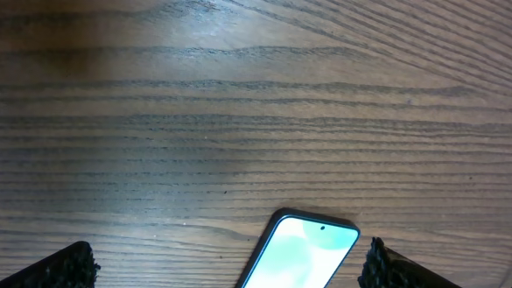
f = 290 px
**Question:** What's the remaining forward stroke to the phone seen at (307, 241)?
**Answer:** 8.6 cm.

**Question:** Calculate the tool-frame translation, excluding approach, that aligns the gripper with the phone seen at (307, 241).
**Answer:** Right 5.4 cm / down 7.1 cm.

